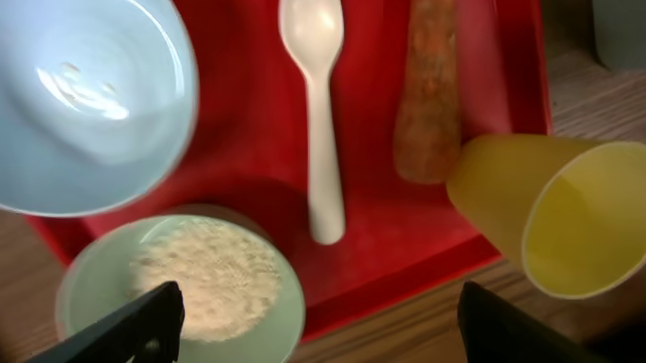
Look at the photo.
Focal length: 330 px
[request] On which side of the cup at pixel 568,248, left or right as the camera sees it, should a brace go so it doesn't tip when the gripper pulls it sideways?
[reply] Left.
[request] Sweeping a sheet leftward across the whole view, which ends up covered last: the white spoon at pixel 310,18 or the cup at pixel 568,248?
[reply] The white spoon.
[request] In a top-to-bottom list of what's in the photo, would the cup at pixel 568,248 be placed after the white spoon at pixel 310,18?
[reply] Yes.
